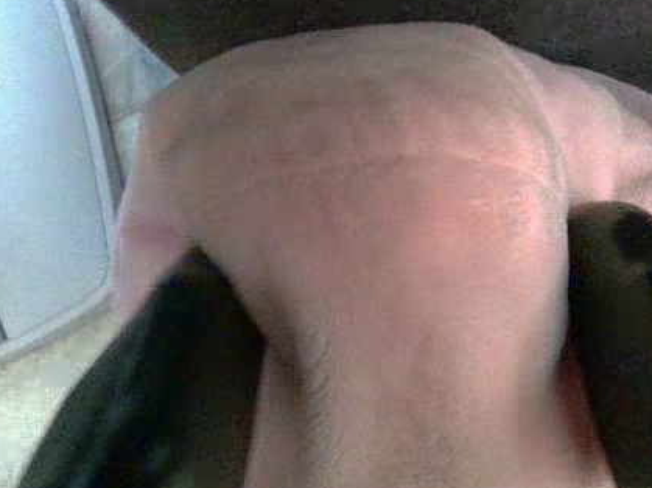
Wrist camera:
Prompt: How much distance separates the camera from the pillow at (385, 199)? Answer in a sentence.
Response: The picture puts the pillow at (385, 199) at a depth of 2.7 in.

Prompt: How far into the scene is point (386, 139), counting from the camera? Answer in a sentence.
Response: The range from the camera to point (386, 139) is 2.7 in.

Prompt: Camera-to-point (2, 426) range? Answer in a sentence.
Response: From the viewpoint of this photo, point (2, 426) is 14.5 in away.

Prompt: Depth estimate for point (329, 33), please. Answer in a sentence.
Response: Point (329, 33) lies at roughly 3.7 in from the camera.

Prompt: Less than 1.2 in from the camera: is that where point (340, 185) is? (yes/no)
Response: No

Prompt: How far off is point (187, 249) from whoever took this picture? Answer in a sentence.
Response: Seen from the camera, point (187, 249) lies at a depth of 3.1 in.

